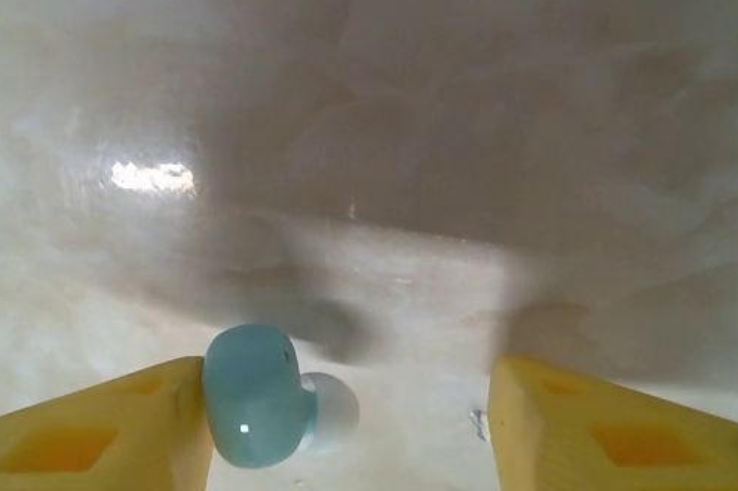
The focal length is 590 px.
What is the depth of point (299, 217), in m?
0.089
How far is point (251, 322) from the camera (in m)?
0.100
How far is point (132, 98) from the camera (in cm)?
8.4
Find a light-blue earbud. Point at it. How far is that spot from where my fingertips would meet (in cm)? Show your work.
Where the fingertips would meet: pixel (353, 385), depth ≈ 9.3 cm
Light-blue earbud: pixel (257, 393), depth ≈ 8.5 cm
Forward = object depth − fingertip depth = 8.5 − 9.3 = -0.8 cm
Right of the fingertips ≈ -1.4 cm
Down from the fingertips ≈ -0.2 cm
Total distance = √(forward² + right² + down²) = √((-0.8)² + (-1.4)² + (-0.2)²) = 1.6 cm
